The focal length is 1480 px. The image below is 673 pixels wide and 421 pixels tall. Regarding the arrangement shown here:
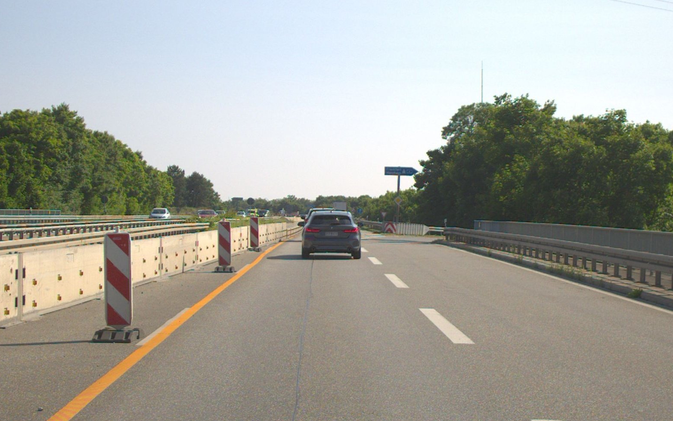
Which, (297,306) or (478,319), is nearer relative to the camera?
(478,319)

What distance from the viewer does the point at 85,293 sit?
21.8m

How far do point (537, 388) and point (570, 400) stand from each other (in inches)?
35.8

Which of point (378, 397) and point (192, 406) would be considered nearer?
point (192, 406)

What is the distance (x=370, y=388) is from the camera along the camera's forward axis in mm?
12360

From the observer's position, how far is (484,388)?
12.6 metres

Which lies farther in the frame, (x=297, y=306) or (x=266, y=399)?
(x=297, y=306)

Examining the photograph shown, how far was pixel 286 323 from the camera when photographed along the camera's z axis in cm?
1900

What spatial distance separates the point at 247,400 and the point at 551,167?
52.5m

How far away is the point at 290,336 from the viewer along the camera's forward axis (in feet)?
56.5

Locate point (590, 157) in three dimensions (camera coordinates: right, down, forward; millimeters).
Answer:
(10685, -2213, 62080)

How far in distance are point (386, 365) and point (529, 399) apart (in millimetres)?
2676

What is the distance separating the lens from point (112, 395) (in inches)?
458

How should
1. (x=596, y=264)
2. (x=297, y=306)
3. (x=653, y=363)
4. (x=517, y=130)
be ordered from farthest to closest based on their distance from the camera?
(x=517, y=130), (x=596, y=264), (x=297, y=306), (x=653, y=363)

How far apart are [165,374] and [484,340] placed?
205 inches

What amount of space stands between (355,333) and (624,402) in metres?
6.28

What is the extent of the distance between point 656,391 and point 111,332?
7.17 m

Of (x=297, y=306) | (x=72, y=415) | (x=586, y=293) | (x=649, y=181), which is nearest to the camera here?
(x=72, y=415)

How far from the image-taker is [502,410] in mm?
11269

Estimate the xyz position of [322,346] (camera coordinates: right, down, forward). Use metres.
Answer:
(-0.15, 1.47, 16.03)

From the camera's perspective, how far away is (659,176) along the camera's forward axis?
64.0 metres

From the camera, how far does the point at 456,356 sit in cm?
1528

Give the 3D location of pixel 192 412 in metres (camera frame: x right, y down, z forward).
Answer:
(-1.05, 1.46, 10.73)
